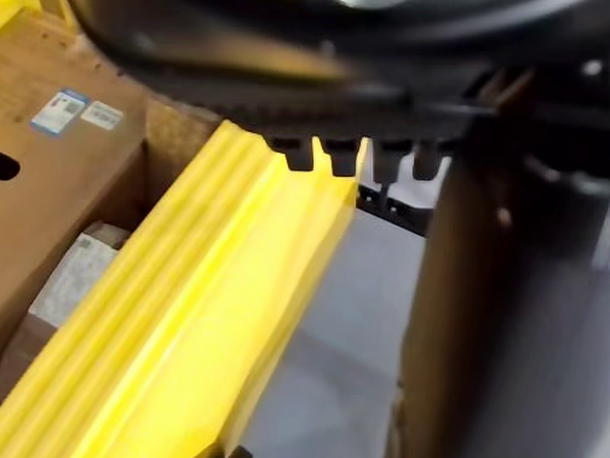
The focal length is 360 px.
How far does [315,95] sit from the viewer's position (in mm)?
53

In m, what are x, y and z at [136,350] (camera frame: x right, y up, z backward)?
(-0.085, -0.062, -0.196)

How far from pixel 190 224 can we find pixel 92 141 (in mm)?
358

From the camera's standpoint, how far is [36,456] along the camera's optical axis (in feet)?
0.588

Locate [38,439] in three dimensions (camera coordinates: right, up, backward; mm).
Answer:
(-124, -99, -183)

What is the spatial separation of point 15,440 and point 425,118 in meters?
0.231

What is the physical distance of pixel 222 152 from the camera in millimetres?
243

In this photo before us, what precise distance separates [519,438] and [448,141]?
0.167ft

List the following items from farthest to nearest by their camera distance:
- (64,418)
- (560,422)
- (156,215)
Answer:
(156,215) > (64,418) > (560,422)

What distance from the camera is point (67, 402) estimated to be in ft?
0.617

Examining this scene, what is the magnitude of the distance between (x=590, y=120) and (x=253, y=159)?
0.682 feet

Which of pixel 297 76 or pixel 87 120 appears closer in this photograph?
pixel 297 76

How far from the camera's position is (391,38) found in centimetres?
4.4

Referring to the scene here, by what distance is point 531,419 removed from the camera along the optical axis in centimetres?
4.6

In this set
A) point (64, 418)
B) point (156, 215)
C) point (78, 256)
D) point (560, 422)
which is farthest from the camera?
point (78, 256)

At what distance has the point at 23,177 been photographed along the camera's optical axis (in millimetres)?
489

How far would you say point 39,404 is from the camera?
0.622ft

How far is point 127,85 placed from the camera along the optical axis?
53.2cm

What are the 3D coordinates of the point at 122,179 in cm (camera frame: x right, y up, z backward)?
(-22.4, 6.0, -49.0)

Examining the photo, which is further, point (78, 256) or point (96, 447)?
point (78, 256)

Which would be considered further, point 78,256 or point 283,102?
point 78,256

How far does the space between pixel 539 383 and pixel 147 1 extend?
0.229 feet

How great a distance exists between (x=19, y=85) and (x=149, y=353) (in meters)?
0.525
